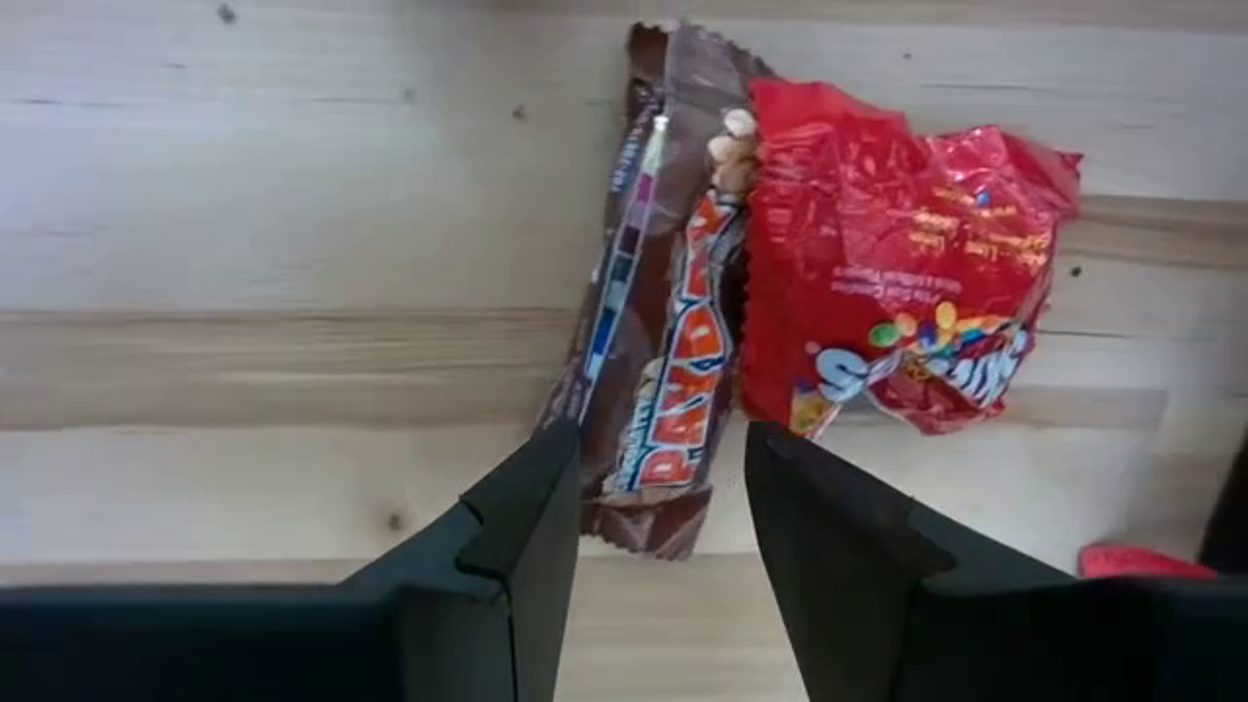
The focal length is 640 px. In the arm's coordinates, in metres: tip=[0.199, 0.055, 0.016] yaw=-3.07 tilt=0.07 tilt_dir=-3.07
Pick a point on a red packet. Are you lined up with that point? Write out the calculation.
Red packet: pixel (897, 254)
Going straight down, the gripper lands at: (676, 436)
Gap right in the picture: about 0.035 m
Gap up in the picture: about 0.033 m
Picture right, in the arm's axes = (cos(yaw), sin(yaw)) = (cos(-3.07), sin(-3.07)) = (-0.997, -0.072)
Picture up, in the arm's axes = (-sin(yaw), cos(yaw)) = (0.072, -0.997)
Move = gap right * picture right + gap up * picture up = 0.035 * (-0.997, -0.072) + 0.033 * (0.072, -0.997) = (-0.033, -0.035) m
New position = tip + move = (0.199, 0.055) + (-0.033, -0.035) = (0.166, 0.020) m
Length of the move = sqrt((-0.033)^2 + (-0.035)^2) = 0.048 m
Lined up (within 0.02 m)? 0.048 >= 0.02, so no
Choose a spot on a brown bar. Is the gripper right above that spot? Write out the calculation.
Brown bar: pixel (663, 334)
Going straight down, the gripper lands at: (676, 436)
Gap right in the picture: about -0.003 m
Gap up in the picture: about 0.019 m
Picture right, in the arm's axes = (cos(yaw), sin(yaw)) = (cos(-3.07), sin(-3.07)) = (-0.997, -0.072)
Picture up, in the arm's axes = (-sin(yaw), cos(yaw)) = (0.072, -0.997)
Move = gap right * picture right + gap up * picture up = -0.003 * (-0.997, -0.072) + 0.019 * (0.072, -0.997) = (0.004, -0.019) m
New position = tip + move = (0.199, 0.055) + (0.004, -0.019) = (0.203, 0.036) m
Length of the move = sqrt(0.004^2 + (-0.019)^2) = 0.019 m
Lined up (within 0.02 m)? 0.019 < 0.02, so yes
